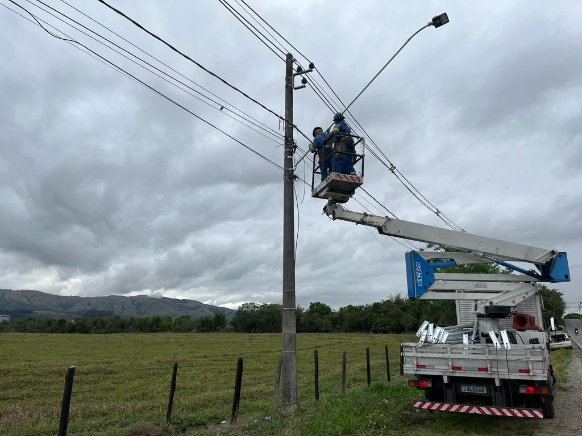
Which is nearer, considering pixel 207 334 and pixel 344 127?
pixel 344 127

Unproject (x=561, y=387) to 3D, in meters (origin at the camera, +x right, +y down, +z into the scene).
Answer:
(8.31, 5.21, 12.88)

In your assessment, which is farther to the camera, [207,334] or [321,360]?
[207,334]

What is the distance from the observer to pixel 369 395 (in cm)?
1040

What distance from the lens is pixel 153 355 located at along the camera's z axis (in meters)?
29.2

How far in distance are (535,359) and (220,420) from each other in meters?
6.26

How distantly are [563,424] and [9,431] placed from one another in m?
10.8

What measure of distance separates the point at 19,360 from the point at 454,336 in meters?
24.9

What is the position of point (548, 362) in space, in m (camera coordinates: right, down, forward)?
(5.29, 2.97, 8.62)

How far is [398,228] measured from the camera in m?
9.98

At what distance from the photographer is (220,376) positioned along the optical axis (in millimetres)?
17641

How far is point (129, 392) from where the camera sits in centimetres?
1353

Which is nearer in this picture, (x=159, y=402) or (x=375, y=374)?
(x=159, y=402)

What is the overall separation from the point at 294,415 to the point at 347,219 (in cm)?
434

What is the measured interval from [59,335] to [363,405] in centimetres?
6651

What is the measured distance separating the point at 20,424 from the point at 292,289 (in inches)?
248

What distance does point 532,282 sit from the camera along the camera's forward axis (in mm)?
10742

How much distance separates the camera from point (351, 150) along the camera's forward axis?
9.66 metres

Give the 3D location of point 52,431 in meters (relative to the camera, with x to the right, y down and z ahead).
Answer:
(-4.67, 4.18, 8.22)

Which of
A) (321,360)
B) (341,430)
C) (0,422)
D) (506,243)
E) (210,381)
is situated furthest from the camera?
(321,360)

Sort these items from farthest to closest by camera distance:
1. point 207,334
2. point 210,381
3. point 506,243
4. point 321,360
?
point 207,334
point 321,360
point 210,381
point 506,243

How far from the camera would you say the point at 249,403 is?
1106cm

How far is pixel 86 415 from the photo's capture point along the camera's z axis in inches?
386
